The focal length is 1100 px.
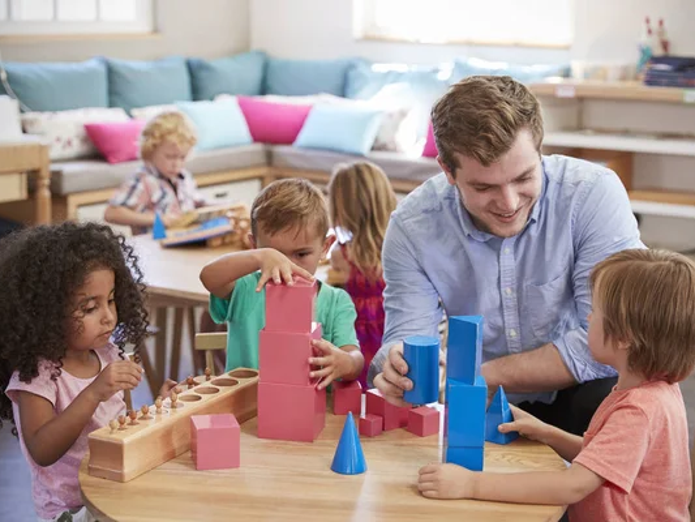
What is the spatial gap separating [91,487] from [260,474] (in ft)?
0.83

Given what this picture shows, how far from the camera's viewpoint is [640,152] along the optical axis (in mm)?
5527

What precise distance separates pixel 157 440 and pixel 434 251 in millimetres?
760

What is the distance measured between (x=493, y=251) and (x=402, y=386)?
19.6 inches

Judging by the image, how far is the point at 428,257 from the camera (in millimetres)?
2244

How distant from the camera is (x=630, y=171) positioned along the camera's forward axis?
5.71 metres

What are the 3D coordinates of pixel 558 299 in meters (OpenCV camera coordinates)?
(0.43, 0.08, 2.22)

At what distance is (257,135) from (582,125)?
2037 mm

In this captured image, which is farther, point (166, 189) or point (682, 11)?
point (682, 11)

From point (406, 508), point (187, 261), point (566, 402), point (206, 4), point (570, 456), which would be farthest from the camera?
point (206, 4)

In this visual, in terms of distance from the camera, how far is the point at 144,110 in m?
6.28

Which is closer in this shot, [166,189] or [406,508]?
[406,508]

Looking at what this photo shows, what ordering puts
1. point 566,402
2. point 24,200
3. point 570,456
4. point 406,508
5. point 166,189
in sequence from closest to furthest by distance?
point 406,508
point 570,456
point 566,402
point 166,189
point 24,200

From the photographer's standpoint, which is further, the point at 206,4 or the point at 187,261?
the point at 206,4

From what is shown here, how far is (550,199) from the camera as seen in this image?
2.21 metres

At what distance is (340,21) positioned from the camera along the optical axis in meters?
7.13

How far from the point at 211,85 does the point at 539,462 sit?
17.9 feet

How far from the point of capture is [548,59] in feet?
20.5

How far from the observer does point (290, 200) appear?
7.68 ft

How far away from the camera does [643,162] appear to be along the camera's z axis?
224 inches

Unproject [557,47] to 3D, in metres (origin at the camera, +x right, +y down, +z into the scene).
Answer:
(1.18, -1.20, 6.20)

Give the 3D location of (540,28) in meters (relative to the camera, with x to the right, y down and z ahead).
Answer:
(1.12, -1.35, 6.39)

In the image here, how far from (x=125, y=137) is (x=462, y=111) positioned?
4.14 m
